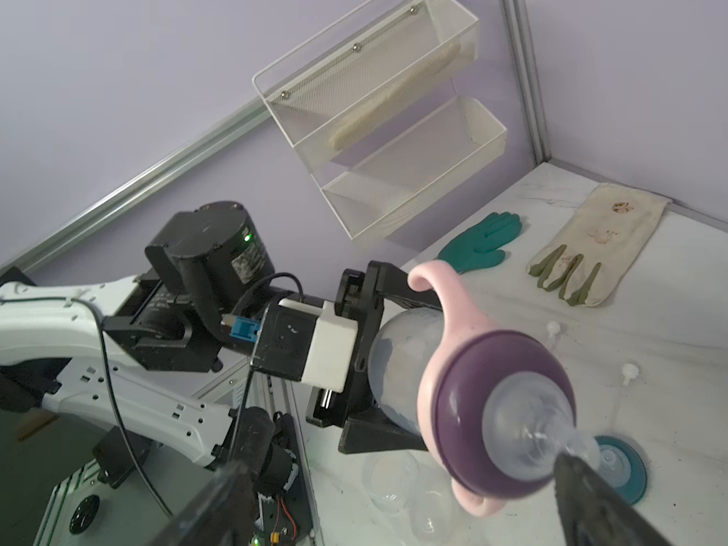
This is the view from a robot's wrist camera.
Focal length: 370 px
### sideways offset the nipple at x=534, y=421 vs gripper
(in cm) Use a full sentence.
The left/right displacement of the nipple at x=534, y=421 relative to the tool tip is 5.0 cm right.

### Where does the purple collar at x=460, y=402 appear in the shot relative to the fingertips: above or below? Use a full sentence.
The purple collar at x=460, y=402 appears above the fingertips in the shot.

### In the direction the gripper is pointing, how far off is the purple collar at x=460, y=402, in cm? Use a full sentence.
Ignoring sideways offset, the purple collar at x=460, y=402 is ahead of the fingertips along the gripper's pointing direction by 4.5 cm.

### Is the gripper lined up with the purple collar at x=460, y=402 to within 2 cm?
Nope

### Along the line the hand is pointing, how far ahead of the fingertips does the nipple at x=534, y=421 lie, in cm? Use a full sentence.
Looking down the gripper's axis, the fingertips are behind the nipple at x=534, y=421 by 3.8 cm.

